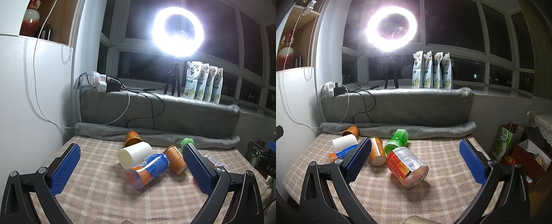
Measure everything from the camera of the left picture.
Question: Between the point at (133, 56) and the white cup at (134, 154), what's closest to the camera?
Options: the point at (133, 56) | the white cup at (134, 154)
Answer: the white cup at (134, 154)

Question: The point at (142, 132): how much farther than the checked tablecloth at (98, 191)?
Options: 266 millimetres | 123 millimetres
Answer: 266 millimetres

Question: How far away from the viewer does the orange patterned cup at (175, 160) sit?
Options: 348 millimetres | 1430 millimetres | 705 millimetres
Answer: 348 millimetres

